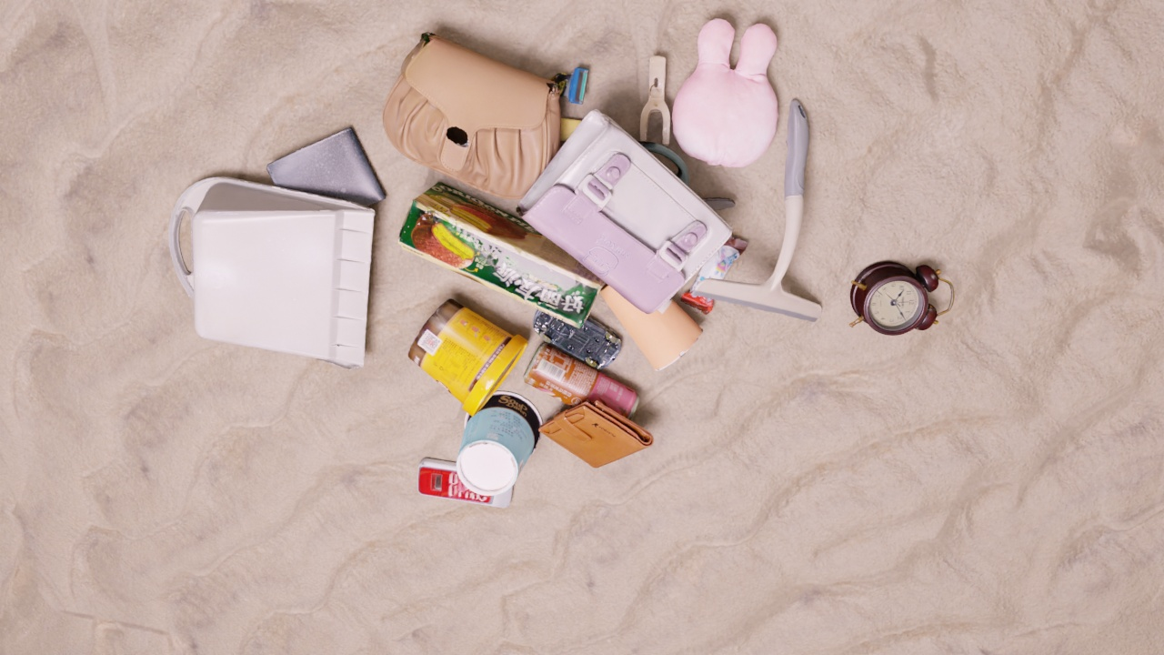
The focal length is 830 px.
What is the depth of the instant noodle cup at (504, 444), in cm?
109.1
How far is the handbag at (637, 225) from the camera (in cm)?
92.3
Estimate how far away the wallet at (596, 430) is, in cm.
107.6
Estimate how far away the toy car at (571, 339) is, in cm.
107.1
